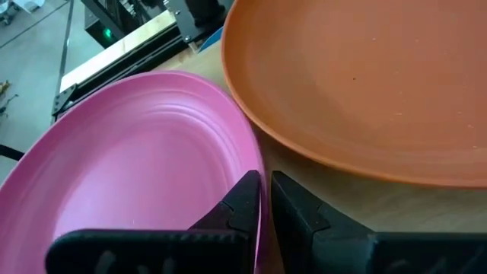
What left-right and up-down translation of the end effector aligns it with the coral plate @ column 365, row 84, leaving depth alone?
2.1 inches right and 1.5 inches up, then it's aligned.

